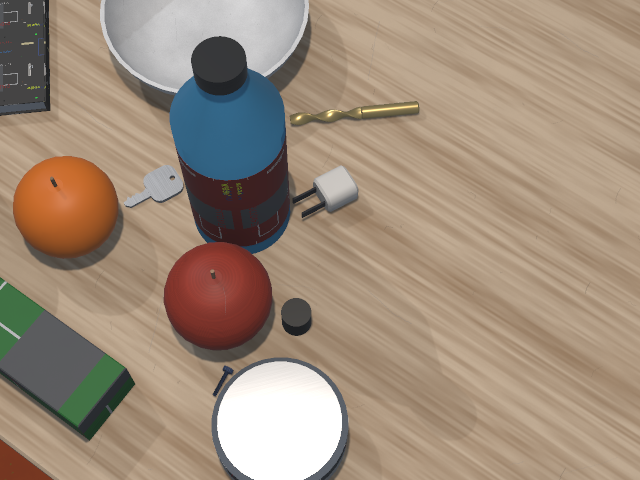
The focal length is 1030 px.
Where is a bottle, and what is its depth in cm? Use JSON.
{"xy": [232, 148], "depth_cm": 59.3}
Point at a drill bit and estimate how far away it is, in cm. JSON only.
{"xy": [358, 113], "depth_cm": 76.0}
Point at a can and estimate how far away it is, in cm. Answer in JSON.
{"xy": [280, 422], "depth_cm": 63.6}
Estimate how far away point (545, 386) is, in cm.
68.2
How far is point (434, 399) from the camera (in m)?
0.678
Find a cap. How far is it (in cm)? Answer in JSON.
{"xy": [296, 316], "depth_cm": 68.1}
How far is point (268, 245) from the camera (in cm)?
72.0
